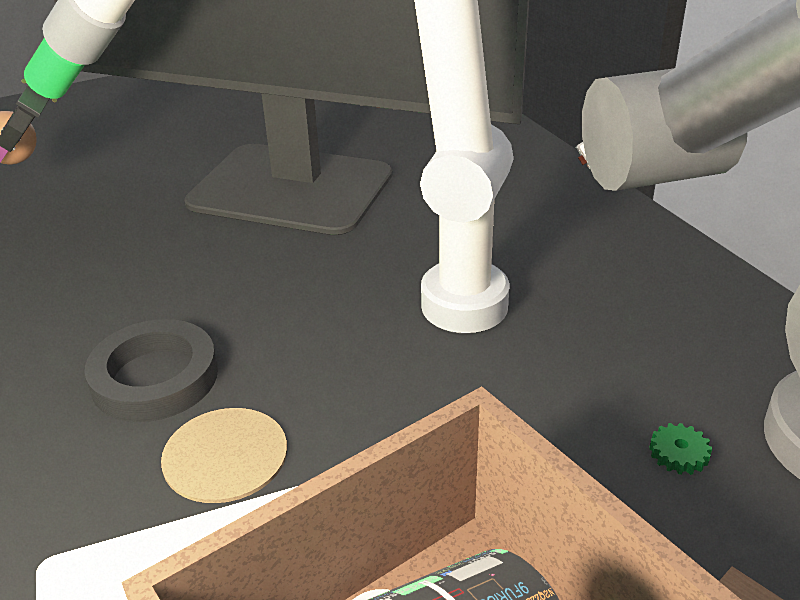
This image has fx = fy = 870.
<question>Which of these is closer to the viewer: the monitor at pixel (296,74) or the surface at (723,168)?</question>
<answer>surface at (723,168)</answer>
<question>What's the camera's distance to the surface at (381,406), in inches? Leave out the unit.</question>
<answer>30.0</answer>
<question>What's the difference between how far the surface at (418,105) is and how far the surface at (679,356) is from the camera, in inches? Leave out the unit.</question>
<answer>5.6</answer>
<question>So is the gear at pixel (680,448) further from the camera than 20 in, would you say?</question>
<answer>yes</answer>
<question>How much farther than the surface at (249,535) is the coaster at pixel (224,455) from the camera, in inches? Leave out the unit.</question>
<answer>8.1</answer>
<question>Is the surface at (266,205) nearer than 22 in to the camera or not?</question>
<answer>no</answer>
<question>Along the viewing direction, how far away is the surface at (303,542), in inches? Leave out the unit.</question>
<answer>21.3</answer>
